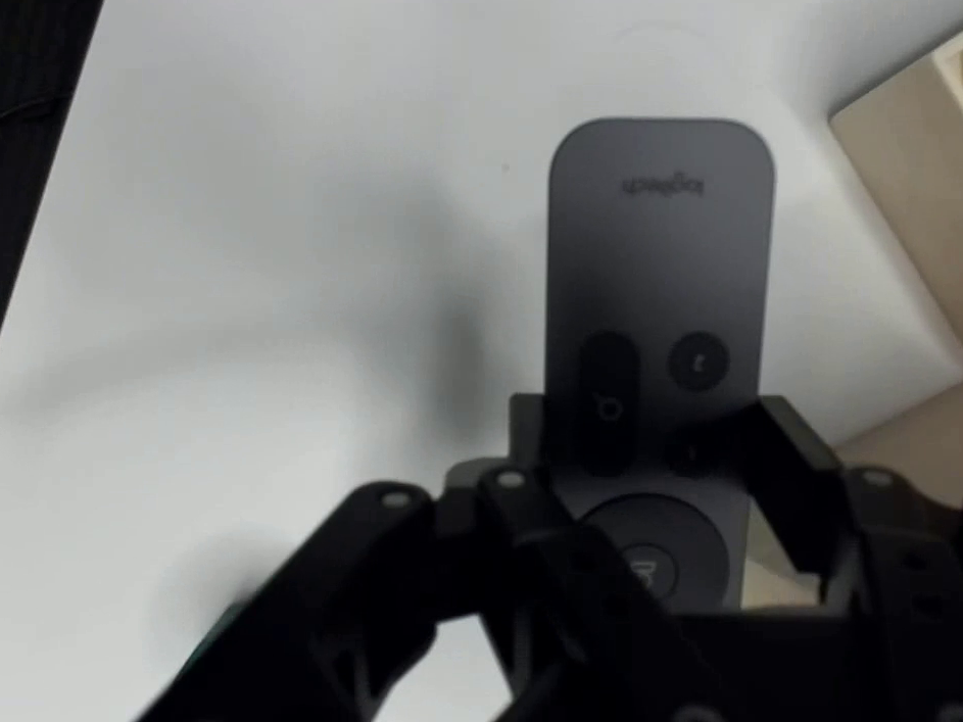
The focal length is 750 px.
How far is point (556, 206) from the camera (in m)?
0.15
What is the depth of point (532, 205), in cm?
28.3
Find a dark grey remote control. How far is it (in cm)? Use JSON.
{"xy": [662, 182], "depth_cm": 15.3}
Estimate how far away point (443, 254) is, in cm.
27.8
